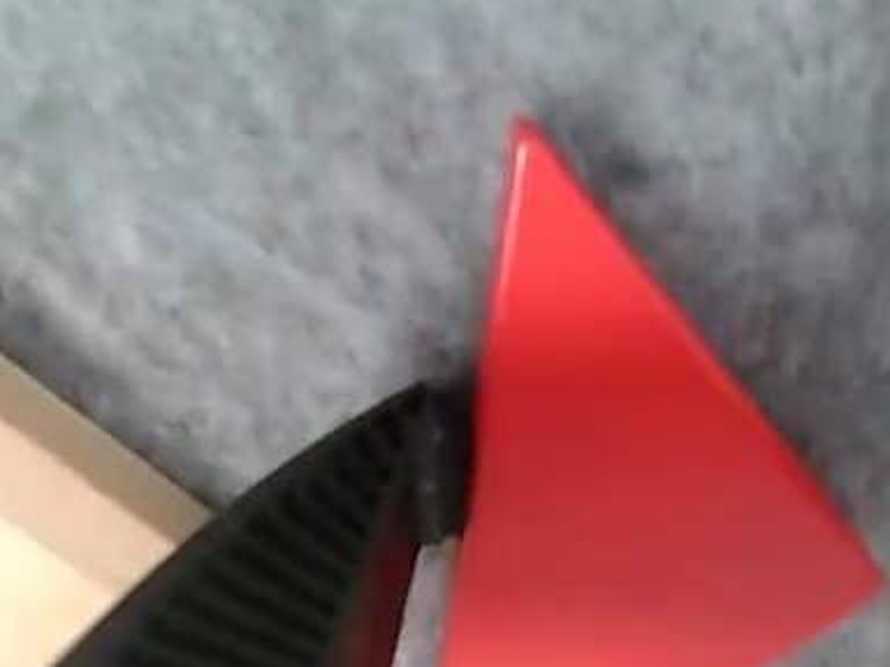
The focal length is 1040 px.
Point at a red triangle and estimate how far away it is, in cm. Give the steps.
Position in the image: (654, 547)
Edges: (475, 461), (833, 507)
Size in the image = sqrt((833 - 475)^2 + (507 - 461)^2) = 361 px
Physical size: about 4.1 cm
Depth = focal length * physical size / size in the image = 1040 * 4.1 / 361 = 11.8 cm
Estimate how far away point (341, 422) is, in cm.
11.8
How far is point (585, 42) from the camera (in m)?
0.107
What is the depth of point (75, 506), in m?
0.109
